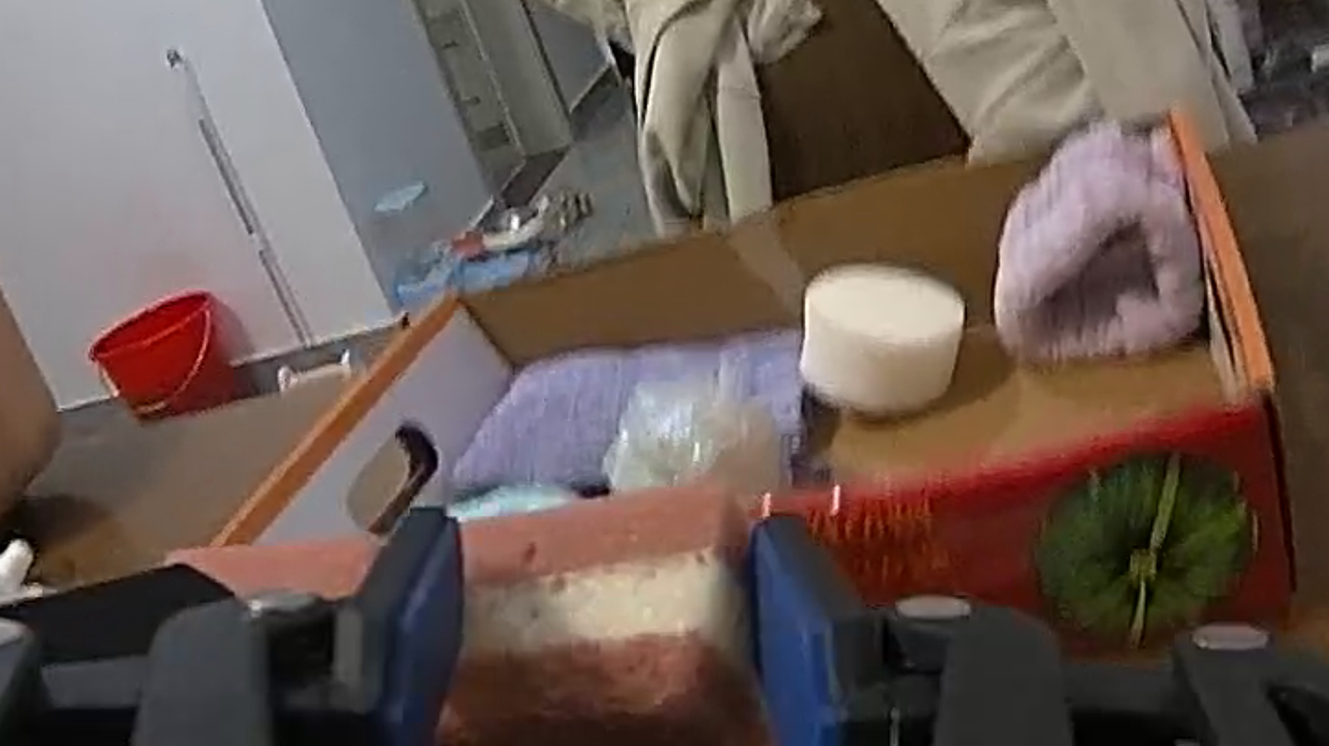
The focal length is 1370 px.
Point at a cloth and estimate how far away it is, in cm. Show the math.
Pixel: (1096, 247)
Endpoints: (1087, 127), (1104, 357)
Size in the image = sqrt((1104 - 1087)**2 + (357 - 127)**2) = 231 px
Actual size ~ 8.4 cm
Depth = focal length * actual size / size in the image = 1370 * 8.4 / 231 = 49.8 cm
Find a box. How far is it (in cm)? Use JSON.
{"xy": [1065, 495], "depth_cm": 32.3}
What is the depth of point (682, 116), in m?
1.17
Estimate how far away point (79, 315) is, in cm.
324.7
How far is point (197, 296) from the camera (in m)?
3.12
